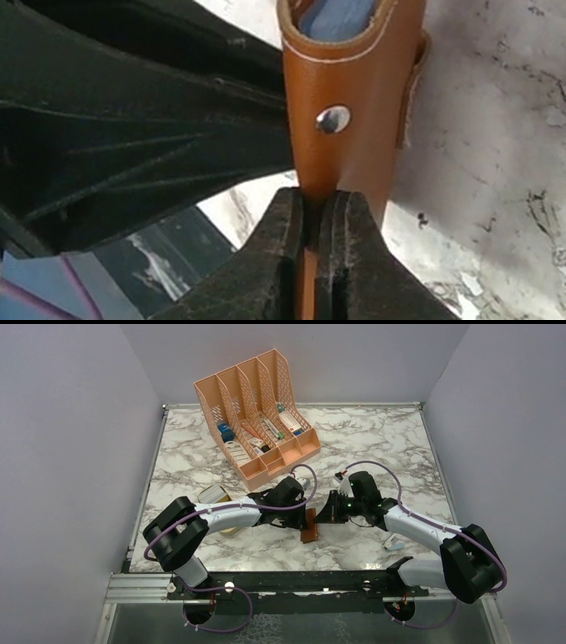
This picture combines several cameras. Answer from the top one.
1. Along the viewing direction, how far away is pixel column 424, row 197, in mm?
Estimated at 223 millimeters.
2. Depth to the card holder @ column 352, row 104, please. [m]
The camera is 0.129 meters from the card holder @ column 352, row 104.
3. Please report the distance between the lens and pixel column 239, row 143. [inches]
Approximately 7.0 inches.
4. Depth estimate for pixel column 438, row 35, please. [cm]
19.6 centimeters or so.
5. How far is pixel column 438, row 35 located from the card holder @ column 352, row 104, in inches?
My estimate is 3.1 inches.
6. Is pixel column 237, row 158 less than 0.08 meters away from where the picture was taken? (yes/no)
no
